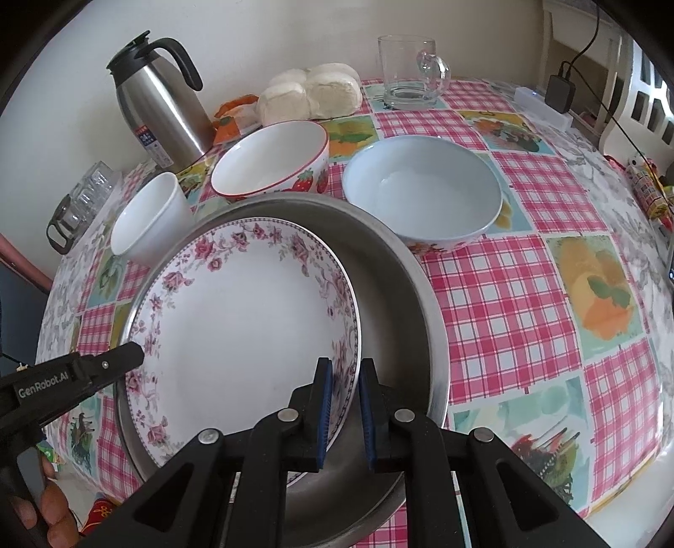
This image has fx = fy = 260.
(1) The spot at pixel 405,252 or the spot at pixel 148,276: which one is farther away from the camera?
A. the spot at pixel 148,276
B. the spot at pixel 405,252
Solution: A
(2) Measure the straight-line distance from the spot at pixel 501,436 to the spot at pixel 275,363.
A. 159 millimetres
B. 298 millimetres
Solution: A
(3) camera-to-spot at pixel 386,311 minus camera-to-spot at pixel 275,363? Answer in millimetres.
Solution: -23 millimetres
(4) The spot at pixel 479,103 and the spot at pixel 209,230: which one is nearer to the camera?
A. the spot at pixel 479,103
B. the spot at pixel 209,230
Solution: B
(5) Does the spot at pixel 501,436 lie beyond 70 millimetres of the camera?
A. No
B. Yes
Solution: B
